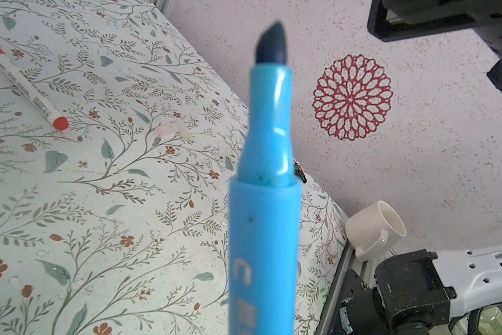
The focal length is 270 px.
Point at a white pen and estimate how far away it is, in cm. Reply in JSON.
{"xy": [18, 79], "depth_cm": 31.4}
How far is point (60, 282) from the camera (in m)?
0.239
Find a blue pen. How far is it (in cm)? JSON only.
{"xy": [264, 249], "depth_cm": 5.3}
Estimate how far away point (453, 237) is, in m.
0.601
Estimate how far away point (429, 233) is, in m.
0.621
